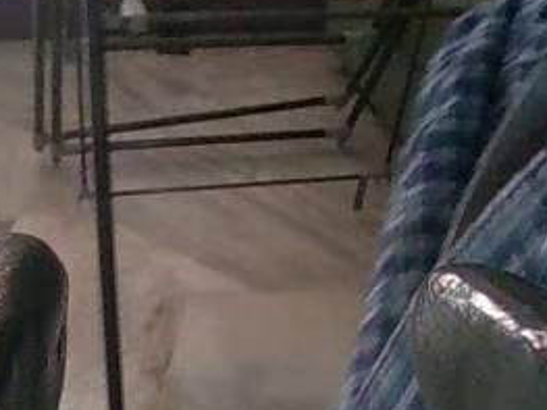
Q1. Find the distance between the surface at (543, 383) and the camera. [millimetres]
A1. Approximately 73 mm.

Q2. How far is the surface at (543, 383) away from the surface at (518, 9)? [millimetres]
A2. I get 280 mm.

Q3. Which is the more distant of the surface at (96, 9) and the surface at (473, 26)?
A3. I'd go with the surface at (96, 9).

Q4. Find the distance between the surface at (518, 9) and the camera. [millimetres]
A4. 330 mm, roughly.

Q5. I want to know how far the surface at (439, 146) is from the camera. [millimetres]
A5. It's roughly 318 mm from the lens.

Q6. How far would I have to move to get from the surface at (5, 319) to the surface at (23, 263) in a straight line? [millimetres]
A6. Roughly 13 mm in a straight line.

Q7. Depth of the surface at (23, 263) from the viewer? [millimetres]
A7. The depth is 86 mm.

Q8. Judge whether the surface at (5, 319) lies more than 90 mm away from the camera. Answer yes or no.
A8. no

